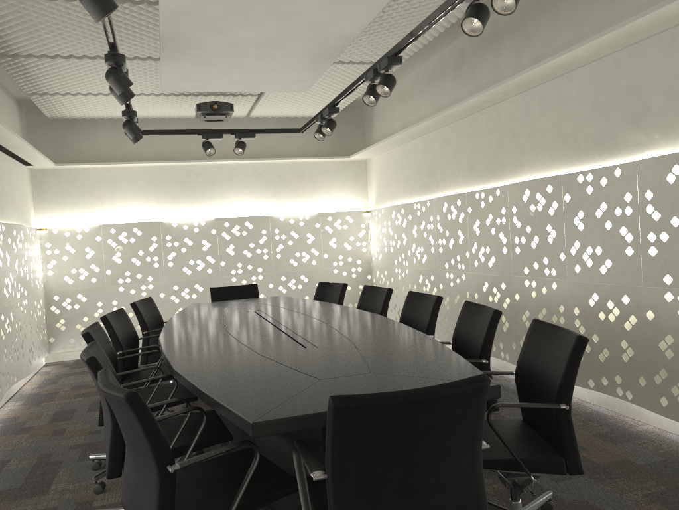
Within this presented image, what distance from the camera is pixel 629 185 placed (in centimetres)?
310

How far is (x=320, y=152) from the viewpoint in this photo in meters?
7.00

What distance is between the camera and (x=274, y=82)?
3.86m

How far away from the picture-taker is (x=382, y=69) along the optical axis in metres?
3.23

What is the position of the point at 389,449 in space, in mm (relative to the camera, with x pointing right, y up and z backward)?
(120, -463, -1405)

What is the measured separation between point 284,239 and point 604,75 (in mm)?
4128

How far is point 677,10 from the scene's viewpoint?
2617 millimetres

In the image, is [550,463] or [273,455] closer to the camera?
[550,463]

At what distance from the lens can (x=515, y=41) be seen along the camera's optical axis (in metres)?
4.08

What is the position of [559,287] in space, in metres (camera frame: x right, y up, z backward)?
(1.39, -0.20, -3.72)

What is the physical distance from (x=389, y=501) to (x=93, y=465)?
2169mm

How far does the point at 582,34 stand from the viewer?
3.44 metres

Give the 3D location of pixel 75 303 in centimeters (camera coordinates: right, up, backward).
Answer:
(-274, -51, -611)

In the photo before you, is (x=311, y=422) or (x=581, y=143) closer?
(x=311, y=422)

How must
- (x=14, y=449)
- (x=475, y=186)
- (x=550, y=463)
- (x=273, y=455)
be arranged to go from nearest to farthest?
(x=550, y=463) < (x=273, y=455) < (x=14, y=449) < (x=475, y=186)

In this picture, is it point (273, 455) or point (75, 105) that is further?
point (75, 105)

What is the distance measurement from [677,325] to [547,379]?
1.26 metres

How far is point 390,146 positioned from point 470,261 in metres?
1.89

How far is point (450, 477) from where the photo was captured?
1.48 metres

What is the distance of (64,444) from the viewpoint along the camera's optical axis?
11.4 feet

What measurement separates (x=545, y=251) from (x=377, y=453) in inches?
109

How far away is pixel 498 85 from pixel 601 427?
216 centimetres

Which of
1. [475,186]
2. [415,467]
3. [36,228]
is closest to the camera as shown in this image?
[415,467]
